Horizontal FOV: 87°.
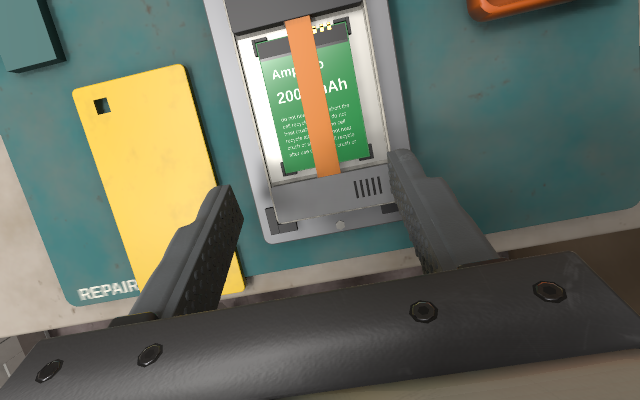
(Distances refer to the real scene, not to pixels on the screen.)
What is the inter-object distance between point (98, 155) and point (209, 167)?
64 mm

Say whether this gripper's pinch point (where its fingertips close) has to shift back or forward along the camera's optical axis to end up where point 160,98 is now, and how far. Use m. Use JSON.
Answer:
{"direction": "forward", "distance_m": 0.030}

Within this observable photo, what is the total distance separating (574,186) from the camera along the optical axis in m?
0.185

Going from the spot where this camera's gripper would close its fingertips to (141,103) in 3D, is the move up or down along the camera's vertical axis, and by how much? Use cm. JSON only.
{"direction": "up", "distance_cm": 4.7}

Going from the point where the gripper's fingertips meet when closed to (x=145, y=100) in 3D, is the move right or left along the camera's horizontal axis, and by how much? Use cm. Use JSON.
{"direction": "left", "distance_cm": 9.1}

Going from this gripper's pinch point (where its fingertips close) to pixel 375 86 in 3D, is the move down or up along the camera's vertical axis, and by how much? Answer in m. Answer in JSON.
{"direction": "up", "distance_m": 0.050}

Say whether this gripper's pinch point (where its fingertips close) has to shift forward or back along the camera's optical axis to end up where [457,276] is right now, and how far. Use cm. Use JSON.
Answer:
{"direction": "back", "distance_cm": 9.0}

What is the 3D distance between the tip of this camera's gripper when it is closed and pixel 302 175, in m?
0.026

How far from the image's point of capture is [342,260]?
20.6 centimetres

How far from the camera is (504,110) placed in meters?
0.178

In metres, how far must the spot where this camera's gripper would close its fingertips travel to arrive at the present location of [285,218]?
0.032

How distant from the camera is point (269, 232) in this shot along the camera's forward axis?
0.615 ft

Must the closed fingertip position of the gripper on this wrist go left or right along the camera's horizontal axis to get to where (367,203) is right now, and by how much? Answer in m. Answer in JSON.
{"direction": "right", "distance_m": 0.028}

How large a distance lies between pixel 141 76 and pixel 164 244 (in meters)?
0.095

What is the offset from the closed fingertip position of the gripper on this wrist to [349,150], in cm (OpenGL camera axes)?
(1.9, 1.9, -1.7)

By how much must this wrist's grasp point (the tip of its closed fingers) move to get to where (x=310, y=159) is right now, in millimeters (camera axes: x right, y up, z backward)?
(-1, 15, -19)

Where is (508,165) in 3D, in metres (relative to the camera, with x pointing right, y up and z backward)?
(0.103, 0.019, -0.184)

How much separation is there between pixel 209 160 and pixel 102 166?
6.3 cm

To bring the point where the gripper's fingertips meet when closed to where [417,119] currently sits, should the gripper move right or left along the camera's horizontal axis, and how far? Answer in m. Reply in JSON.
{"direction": "right", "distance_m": 0.057}

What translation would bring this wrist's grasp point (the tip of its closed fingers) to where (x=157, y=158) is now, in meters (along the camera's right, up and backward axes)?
(-0.088, 0.017, -0.037)
